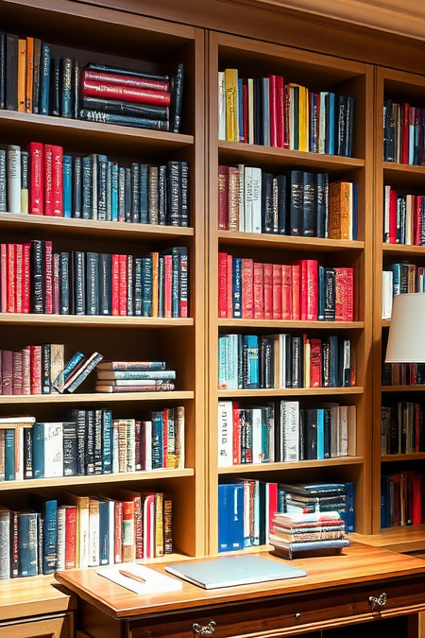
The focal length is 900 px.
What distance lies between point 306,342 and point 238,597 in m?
1.32

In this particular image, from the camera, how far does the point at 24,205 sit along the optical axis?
10.6 feet

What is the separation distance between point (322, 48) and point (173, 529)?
2.04 m

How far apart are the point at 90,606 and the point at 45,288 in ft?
3.67

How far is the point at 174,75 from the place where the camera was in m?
3.59

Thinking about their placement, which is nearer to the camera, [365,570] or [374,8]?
[365,570]

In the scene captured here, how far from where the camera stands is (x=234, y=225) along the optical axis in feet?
11.9

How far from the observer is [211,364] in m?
3.47

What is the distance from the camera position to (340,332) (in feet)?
12.9

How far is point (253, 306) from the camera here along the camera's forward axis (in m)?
3.66

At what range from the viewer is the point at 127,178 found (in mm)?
3413

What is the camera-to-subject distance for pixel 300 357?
12.4 feet

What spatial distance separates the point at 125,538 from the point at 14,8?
190cm

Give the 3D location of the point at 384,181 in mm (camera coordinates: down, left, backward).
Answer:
(-611, -783, -4178)

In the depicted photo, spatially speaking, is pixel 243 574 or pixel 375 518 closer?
pixel 243 574

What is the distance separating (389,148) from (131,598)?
2.32 m

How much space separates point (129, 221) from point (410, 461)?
1898mm

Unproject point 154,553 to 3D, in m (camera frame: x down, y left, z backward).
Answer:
(0.90, 0.22, -3.41)

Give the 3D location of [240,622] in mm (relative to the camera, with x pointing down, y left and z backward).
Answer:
(976, -89, -2817)

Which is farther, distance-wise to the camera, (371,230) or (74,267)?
(371,230)

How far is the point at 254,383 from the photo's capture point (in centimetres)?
365
